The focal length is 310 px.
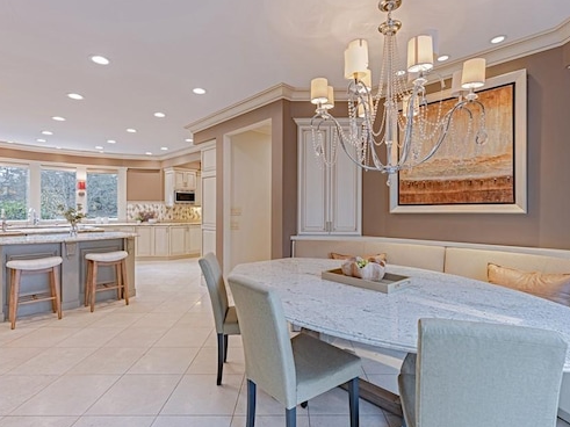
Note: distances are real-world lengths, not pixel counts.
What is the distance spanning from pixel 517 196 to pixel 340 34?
205cm

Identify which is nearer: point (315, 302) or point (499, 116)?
point (315, 302)

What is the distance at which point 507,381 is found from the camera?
93cm

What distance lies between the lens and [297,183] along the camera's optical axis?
3.80m

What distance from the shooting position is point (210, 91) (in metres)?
3.73

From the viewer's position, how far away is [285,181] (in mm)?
3695

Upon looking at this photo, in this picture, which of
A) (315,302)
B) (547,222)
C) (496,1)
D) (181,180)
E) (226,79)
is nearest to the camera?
(315,302)

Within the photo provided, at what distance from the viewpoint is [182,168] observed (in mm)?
8155

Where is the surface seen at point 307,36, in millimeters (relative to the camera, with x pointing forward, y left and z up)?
(2489, -180, 1427)

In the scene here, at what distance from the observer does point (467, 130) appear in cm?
295

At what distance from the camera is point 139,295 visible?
4624mm

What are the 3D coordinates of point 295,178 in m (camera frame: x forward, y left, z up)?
(3.80, -0.13, 0.44)

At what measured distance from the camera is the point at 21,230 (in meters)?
5.66

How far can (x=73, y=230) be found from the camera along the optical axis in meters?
4.11

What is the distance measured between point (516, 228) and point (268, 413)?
2.55 meters

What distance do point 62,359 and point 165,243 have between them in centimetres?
532

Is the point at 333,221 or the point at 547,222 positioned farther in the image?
the point at 333,221

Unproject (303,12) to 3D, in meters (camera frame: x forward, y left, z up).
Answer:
(2.17, -0.13, 1.42)

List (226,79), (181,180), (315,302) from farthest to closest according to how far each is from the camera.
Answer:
(181,180) → (226,79) → (315,302)

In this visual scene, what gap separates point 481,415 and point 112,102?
4.80 meters

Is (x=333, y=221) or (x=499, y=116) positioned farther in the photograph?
(x=333, y=221)

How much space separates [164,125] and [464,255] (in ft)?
15.9

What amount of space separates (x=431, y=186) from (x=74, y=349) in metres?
3.77
